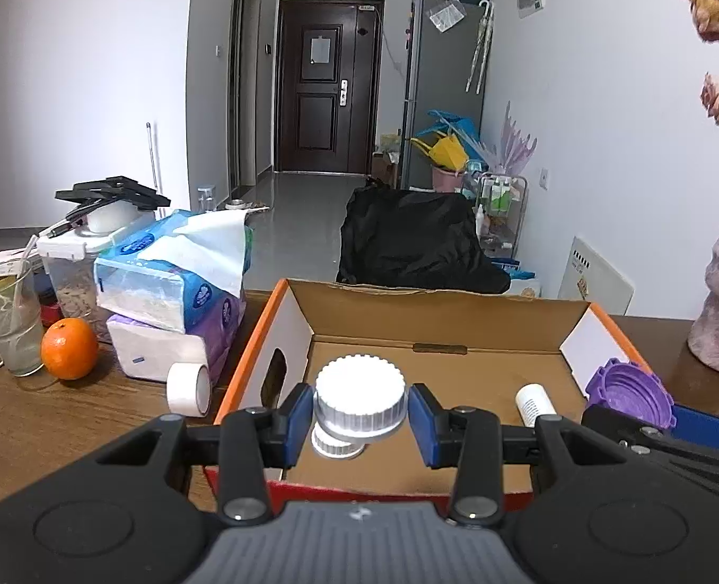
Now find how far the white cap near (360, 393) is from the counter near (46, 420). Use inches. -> approximately 12.6in
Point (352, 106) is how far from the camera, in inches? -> approximately 165.3in
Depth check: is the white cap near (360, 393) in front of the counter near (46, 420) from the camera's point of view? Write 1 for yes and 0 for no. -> 1
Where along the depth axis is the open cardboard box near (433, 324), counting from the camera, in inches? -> approximately 15.7in
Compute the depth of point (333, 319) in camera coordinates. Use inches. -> approximately 15.7in
